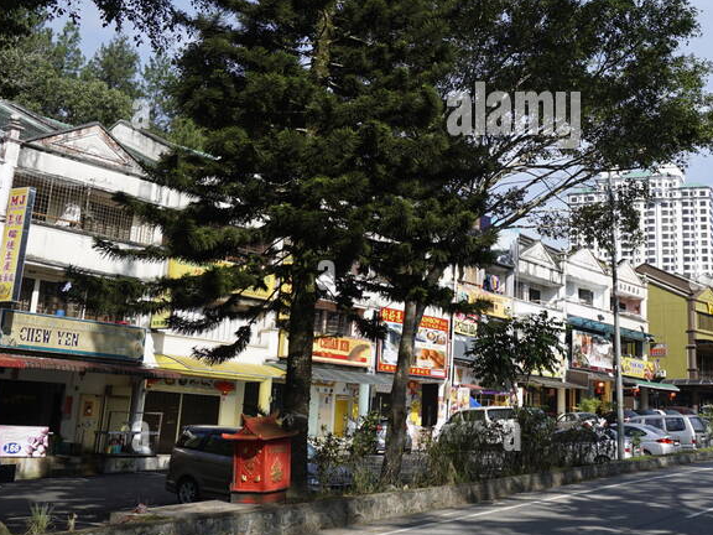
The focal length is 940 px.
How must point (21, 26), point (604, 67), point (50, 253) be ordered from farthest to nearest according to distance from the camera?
1. point (50, 253)
2. point (604, 67)
3. point (21, 26)

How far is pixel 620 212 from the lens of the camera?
22130 mm

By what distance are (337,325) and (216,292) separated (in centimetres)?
2076

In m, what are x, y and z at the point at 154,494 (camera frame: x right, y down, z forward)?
(-4.19, 4.79, 21.74)

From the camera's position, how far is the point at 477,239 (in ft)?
57.3

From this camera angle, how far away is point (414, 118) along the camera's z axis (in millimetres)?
17064

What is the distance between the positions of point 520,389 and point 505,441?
79.5 ft

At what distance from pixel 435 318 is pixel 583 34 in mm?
22799

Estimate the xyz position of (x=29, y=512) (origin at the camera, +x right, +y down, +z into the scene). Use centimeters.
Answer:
(-537, 404, 1749)

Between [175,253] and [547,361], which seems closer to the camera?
[175,253]

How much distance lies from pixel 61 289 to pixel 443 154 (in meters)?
16.2

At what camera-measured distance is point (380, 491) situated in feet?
54.3

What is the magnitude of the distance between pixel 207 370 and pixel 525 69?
17134mm

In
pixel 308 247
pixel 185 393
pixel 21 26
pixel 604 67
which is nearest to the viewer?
pixel 21 26

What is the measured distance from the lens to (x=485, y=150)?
19.4 m

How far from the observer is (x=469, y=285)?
40.9 meters

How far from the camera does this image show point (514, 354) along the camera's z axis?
1964cm

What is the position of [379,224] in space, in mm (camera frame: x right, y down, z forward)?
(428, -752, 16448)

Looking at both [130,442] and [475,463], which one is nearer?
[475,463]

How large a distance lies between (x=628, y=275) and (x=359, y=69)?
42781mm

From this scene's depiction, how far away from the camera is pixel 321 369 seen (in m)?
34.9

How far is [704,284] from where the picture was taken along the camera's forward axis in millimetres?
64777
